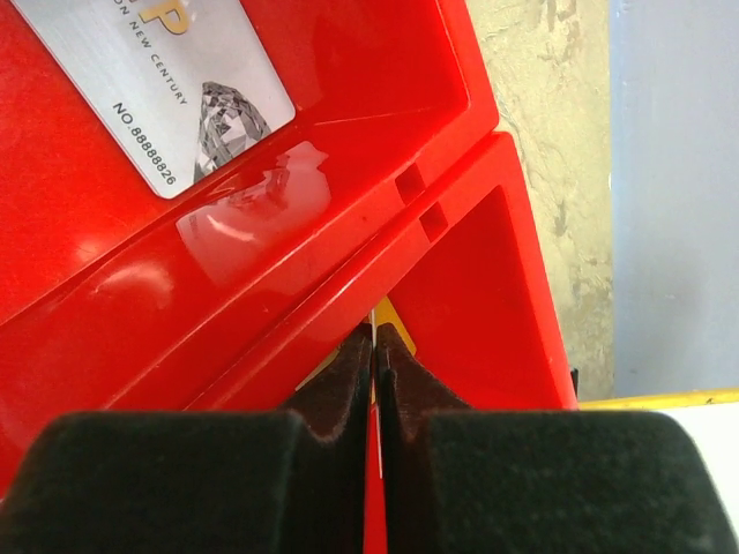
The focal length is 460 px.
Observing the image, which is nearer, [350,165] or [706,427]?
[350,165]

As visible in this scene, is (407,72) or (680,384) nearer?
(407,72)

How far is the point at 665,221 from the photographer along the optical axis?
324mm

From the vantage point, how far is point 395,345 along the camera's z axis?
119mm

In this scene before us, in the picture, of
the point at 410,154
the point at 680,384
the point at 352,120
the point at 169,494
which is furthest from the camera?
the point at 680,384

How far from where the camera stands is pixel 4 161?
0.10 metres

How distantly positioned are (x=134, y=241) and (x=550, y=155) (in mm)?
232

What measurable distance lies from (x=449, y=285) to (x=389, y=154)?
2.27 inches

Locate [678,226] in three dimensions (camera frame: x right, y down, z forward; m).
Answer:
(0.215, -0.040, 0.320)

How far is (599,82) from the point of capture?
0.954 feet

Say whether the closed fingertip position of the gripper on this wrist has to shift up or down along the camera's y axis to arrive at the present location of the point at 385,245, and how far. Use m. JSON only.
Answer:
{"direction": "up", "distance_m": 0.024}

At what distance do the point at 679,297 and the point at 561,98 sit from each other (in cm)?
18.5

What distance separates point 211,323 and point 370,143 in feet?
0.21

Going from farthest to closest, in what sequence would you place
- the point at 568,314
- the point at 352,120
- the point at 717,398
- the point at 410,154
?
the point at 568,314 > the point at 717,398 > the point at 352,120 > the point at 410,154

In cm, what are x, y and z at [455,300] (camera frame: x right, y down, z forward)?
(2.7, 0.6, 15.5)

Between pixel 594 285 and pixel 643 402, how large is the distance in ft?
0.44

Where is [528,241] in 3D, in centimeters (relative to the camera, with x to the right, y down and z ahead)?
(4.3, -1.2, 13.0)

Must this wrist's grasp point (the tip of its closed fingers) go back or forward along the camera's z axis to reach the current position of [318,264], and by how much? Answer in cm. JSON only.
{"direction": "back", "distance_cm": 5.9}

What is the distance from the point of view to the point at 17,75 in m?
0.10

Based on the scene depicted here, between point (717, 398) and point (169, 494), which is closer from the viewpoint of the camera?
point (169, 494)

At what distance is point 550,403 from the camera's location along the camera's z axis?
158mm

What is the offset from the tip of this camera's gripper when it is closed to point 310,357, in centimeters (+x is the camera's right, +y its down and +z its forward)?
(-1.2, -0.1, -6.1)

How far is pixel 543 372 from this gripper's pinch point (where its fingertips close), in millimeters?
59

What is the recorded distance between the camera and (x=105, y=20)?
0.11 meters

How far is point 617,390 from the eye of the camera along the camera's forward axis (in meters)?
0.41

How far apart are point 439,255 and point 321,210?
0.06 metres

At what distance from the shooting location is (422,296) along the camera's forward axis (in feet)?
0.54
